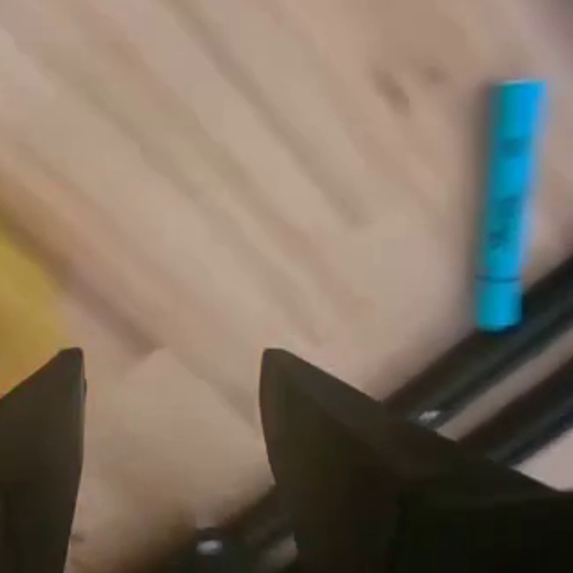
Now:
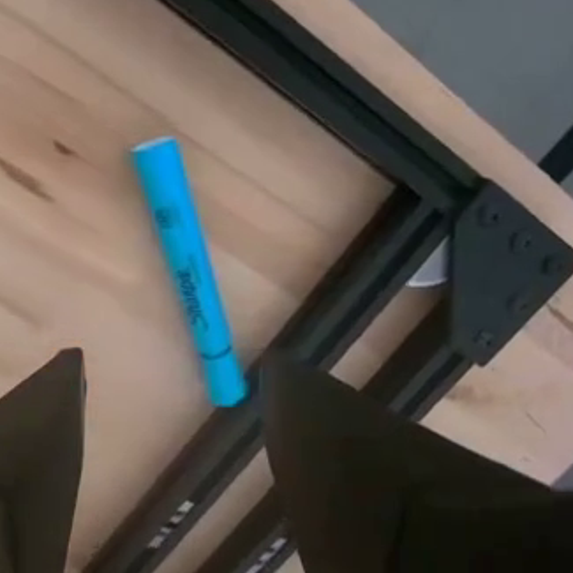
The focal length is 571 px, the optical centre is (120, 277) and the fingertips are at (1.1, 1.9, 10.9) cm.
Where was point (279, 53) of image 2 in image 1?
out of view
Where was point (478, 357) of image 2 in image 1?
out of view
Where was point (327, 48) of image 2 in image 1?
out of view
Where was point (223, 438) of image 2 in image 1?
[483, 357]
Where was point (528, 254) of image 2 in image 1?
out of view
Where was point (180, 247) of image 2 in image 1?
[515, 175]
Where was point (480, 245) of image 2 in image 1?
out of view
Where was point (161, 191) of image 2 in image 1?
[516, 123]
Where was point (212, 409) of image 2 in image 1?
[471, 332]
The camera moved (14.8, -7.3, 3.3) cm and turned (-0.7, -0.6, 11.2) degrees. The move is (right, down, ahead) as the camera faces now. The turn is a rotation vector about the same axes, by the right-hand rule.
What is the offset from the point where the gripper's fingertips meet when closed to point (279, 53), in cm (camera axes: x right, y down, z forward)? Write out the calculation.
In image 1: out of view, so can't triangulate
Depth by eye: about 20.0 cm
Right of the camera = (x - centre x) * depth / focal length = (279 - 120) * 20.0 / 571 = 5.6 cm
Down from the camera = (y - centre y) * depth / focal length = (53 - 277) * 20.0 / 571 = -7.8 cm
From the fingertips = (right, down, depth) - fingertips = (5.6, -7.8, 20.0) - (1.1, 1.9, 10.9) = (4.5, -9.7, 9.1) cm
Between the fingers? no
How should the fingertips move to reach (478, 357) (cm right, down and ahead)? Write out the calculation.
In image 1: out of view, so can't triangulate
Depth by eye: about 24.5 cm
Right of the camera = (x - centre x) * depth / focal length = (478 - 120) * 24.5 / 571 = 15.4 cm
Down from the camera = (y - centre y) * depth / focal length = (357 - 277) * 24.5 / 571 = 3.4 cm
From the fingertips = (right, down, depth) - fingertips = (15.4, 3.4, 24.5) - (1.1, 1.9, 10.9) = (14.3, 1.5, 13.6) cm
Between the fingers? no
